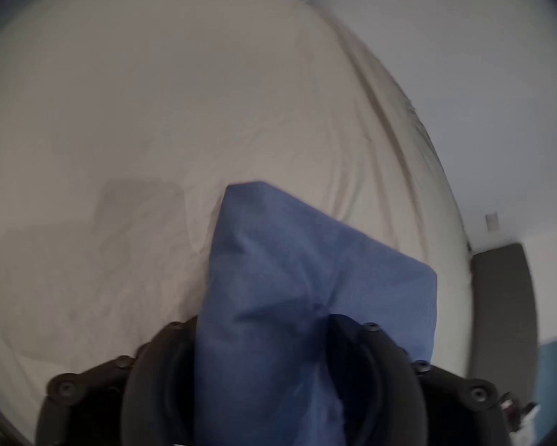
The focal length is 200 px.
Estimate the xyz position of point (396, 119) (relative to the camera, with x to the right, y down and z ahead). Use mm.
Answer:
(292, -256, 409)

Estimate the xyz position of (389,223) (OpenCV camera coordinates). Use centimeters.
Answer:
(14.1, 0.0, 23.4)

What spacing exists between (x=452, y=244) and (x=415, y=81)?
947 mm

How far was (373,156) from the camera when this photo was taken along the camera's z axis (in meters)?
0.258

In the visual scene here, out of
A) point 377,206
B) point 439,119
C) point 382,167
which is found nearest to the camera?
point 377,206

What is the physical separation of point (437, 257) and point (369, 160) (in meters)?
0.270

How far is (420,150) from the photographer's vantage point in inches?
18.65

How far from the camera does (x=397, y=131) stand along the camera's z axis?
0.378 m

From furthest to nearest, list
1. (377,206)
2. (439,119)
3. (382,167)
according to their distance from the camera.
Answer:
(439,119), (382,167), (377,206)

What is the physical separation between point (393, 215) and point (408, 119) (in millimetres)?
485

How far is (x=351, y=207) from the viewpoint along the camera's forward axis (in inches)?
7.74

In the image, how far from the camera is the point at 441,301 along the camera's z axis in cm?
30.6

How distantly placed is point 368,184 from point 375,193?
0.58 inches

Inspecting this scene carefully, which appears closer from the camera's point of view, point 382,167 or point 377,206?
point 377,206

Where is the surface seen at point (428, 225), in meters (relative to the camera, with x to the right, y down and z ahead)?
(0.299, 0.005, 0.334)

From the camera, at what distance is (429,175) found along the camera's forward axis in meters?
0.457

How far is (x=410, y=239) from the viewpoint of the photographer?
0.261m

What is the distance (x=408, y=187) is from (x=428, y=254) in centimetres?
12.6

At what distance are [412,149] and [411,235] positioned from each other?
27.5 cm

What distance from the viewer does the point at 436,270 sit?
1.018 feet

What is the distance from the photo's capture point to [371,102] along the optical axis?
0.338 m

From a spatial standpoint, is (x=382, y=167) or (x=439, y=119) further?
(x=439, y=119)
